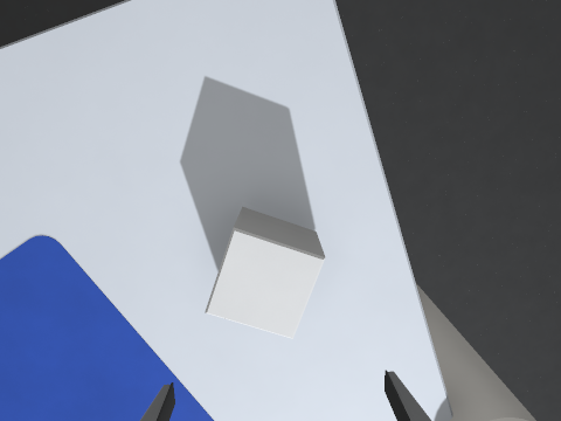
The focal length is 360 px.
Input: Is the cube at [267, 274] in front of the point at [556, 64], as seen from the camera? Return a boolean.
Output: true
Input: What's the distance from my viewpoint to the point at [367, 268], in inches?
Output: 10.3 in
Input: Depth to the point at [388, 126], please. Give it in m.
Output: 1.079 m
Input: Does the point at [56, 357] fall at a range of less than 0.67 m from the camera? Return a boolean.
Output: true
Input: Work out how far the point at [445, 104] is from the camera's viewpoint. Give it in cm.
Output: 106.5 cm
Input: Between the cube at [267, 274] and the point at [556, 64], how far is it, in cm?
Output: 126.6 cm
